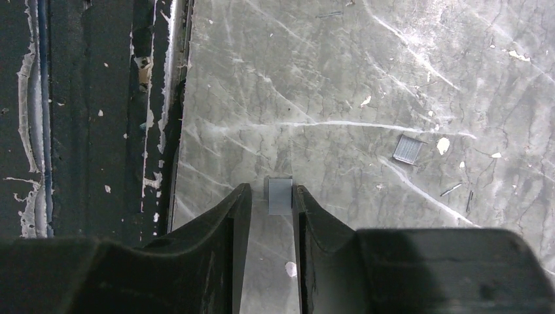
The surface at 124,93 is how far from the surface at 36,82?
Answer: 4.2 cm.
Please tell me the depth of the surface at 124,93 as seen from the camera.
Answer: 14.0 cm.
Estimate how far the surface at 356,53 lies from the surface at 426,102 in the physical scene.
Answer: 4.2 cm.
What's the depth to the surface at 400,67?
Answer: 13.5 cm.
